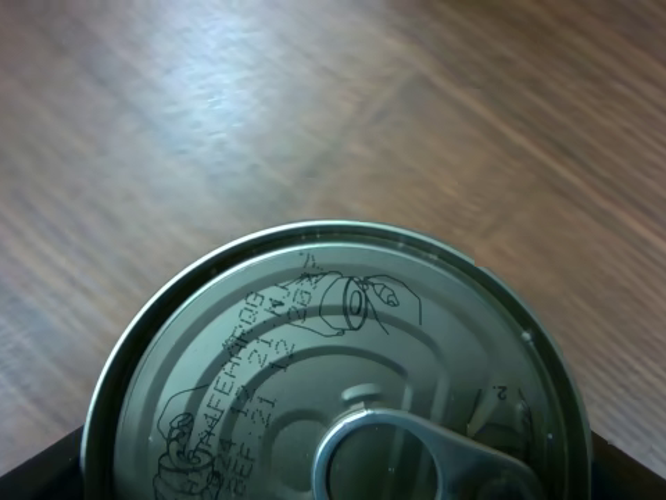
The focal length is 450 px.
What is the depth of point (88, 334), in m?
0.105
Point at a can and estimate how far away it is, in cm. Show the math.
Location: (333, 318)
Edges: (108, 361), (562, 359)
Size in pixels = sqrt((562 - 108)^2 + (361 - 359)^2) = 454 px
Actual size ≈ 7.2 cm
Depth = focal length * actual size / size in pixels = 450 * 7.2 / 454 = 7.1 cm
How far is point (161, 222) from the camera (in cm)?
10.4
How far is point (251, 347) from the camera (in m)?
0.069
